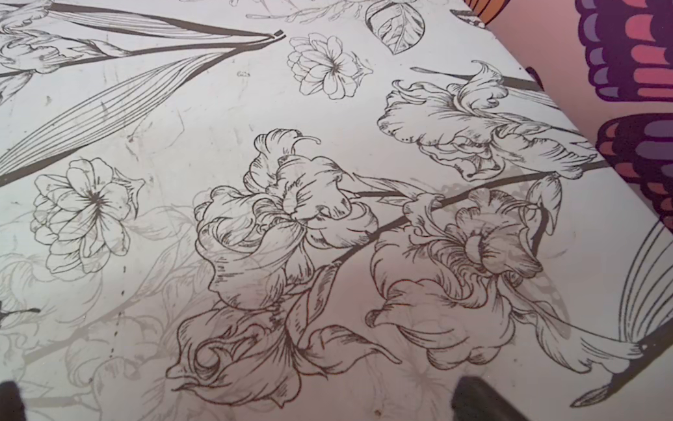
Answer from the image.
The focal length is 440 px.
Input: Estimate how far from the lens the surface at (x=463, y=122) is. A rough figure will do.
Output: The camera is 12 inches from the surface at (x=463, y=122).
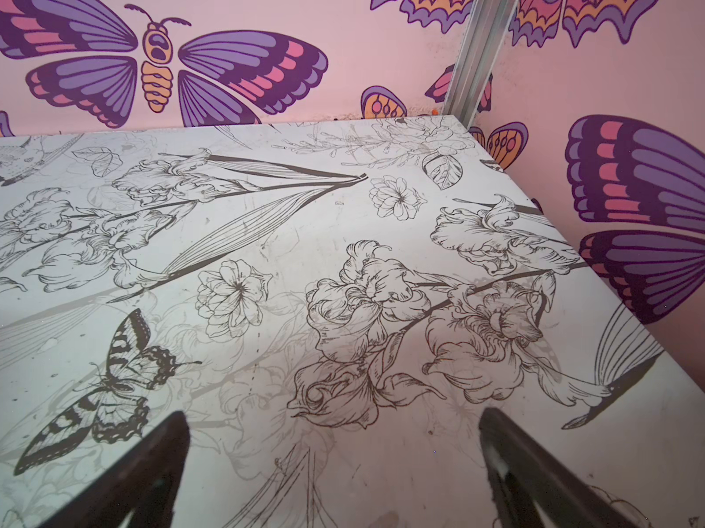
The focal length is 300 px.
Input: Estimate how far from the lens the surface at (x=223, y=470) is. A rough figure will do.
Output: The camera is 6 inches from the surface at (x=223, y=470).
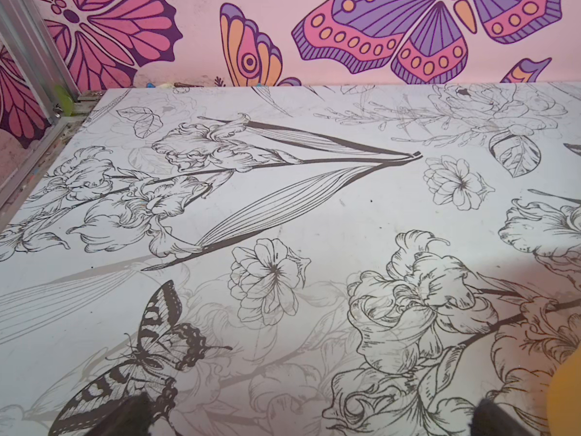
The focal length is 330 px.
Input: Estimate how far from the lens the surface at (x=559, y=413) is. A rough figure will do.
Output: The camera is 5 inches from the surface at (x=559, y=413).
